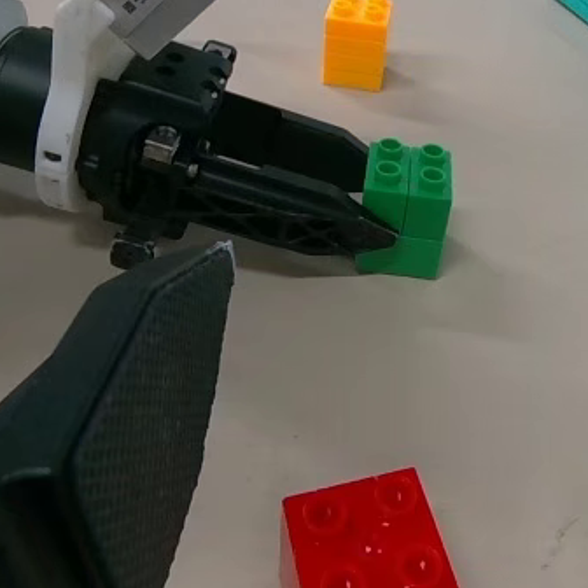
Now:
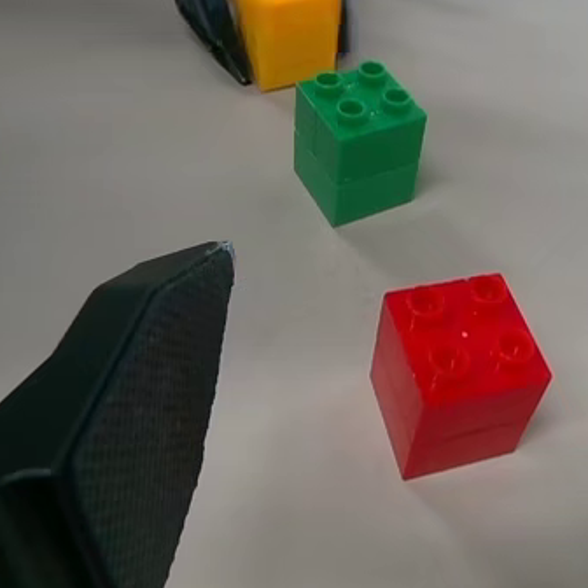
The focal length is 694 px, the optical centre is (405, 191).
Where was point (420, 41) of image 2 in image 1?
hidden
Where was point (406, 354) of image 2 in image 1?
[299, 579]
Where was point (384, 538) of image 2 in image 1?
out of view
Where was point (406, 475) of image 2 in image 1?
out of view
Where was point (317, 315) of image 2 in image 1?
[229, 500]
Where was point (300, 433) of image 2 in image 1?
out of view
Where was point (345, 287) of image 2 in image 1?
[263, 464]
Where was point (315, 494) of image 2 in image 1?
out of view
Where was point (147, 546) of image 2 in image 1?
on the gripper
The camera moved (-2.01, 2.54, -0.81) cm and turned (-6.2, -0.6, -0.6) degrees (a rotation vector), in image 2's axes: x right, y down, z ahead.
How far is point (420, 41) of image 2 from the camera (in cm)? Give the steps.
In image 1: hidden, so can't triangulate
Depth ~ 30.0 cm
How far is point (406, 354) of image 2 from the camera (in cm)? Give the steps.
In image 1: (299, 579)
Lens distortion: too large to triangulate
Depth ~ 14.9 cm
